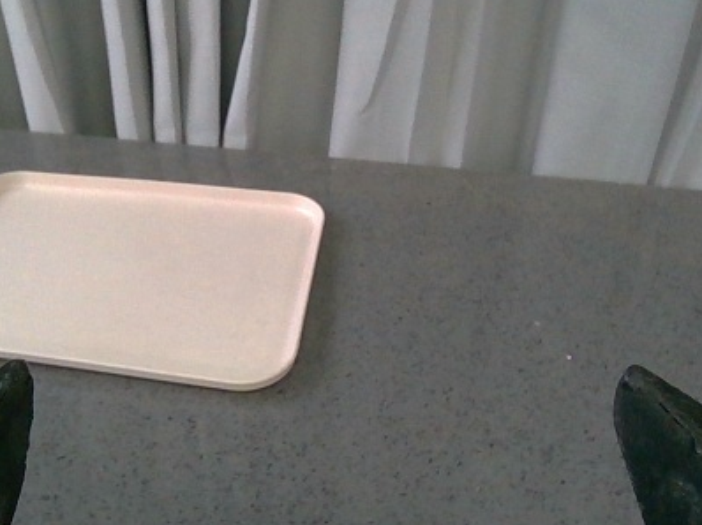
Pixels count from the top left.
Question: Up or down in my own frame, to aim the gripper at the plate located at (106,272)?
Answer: down

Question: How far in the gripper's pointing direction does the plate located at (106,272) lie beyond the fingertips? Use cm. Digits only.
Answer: 36.6

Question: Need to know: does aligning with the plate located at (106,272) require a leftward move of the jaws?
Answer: yes

